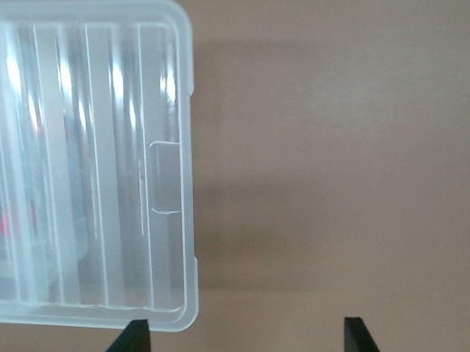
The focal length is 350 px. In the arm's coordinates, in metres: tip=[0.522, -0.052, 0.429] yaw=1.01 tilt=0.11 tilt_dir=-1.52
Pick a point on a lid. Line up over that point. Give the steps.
Lid: pixel (108, 202)
Where the gripper would land: (283, 189)
Gap right in the picture ≈ -0.243 m
Gap up in the picture ≈ -0.003 m
Picture right, in the arm's axes = (cos(yaw), sin(yaw)) = (cos(1.01), sin(1.01)) = (0.532, 0.847)
Picture up, in the arm's axes = (-sin(yaw), cos(yaw)) = (-0.847, 0.532)
Move = gap right · picture right + gap up · picture up = -0.243 · (0.532, 0.847) + (-0.003) · (-0.847, 0.532) = (-0.127, -0.207) m
Target = tip + move = (0.522, -0.052) + (-0.127, -0.207) = (0.395, -0.259) m
Distance to move = √((-0.127)² + (-0.207)²) = 0.243 m
Lined up already (within 0.02 m)? 0.243 ≥ 0.02, so no
